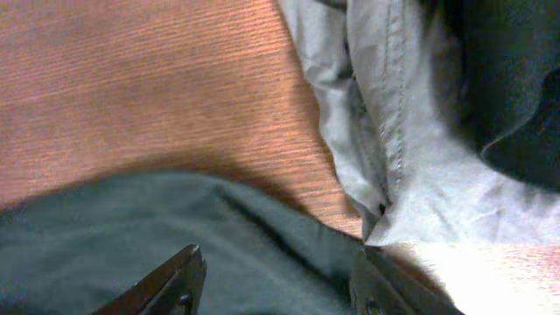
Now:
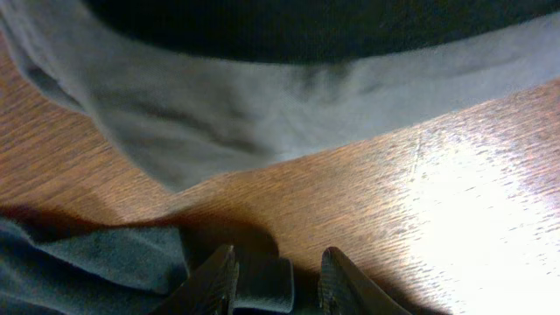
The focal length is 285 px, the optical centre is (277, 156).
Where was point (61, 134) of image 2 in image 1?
[279, 176]
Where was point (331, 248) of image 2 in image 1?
on the gripper
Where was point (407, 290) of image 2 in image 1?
out of view
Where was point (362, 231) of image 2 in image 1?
out of view
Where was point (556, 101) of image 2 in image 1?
out of view
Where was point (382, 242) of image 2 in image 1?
out of view
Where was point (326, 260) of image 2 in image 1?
on the gripper
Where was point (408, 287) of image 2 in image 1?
out of view
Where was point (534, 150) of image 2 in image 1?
out of view
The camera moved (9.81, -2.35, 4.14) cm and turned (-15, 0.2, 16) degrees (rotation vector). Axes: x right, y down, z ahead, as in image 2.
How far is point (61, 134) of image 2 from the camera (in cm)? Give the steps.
Same point in image 1: (279, 176)
Lens distortion: small
Corrected for the turn = (279, 176) rotated by (15, -0.2, -16) degrees = (273, 100)
Disparity in x = 273 − 61 = 212 px
Pixels from centre = 273 − 277 = -4 px
Depth = (focal length × move right − pixels from centre × move ahead) ÷ disparity = (285 × 9.81 − (-4) × 4.14) ÷ 212 = (2795.85 − (-16.56)) ÷ 212 = 2812.41 ÷ 212 = 13.3 cm
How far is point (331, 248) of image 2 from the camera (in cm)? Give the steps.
Same point in image 1: it moves with the camera, so can't triangulate
Depth by eye ≈ 8.9 cm
